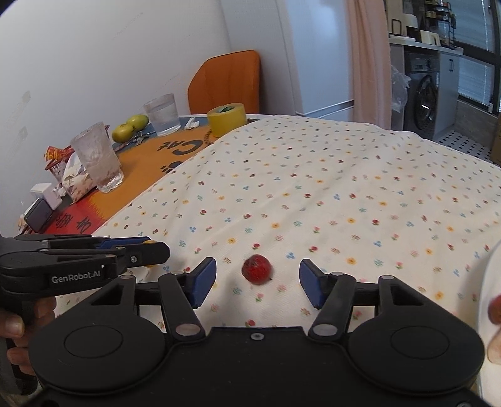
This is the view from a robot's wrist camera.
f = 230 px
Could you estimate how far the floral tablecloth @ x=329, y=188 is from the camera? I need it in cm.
26.3 cm
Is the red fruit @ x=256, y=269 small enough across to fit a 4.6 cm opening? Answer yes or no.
yes
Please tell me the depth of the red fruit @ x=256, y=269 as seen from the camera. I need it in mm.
183 mm
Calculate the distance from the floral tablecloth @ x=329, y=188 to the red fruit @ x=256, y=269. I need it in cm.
13.6 cm
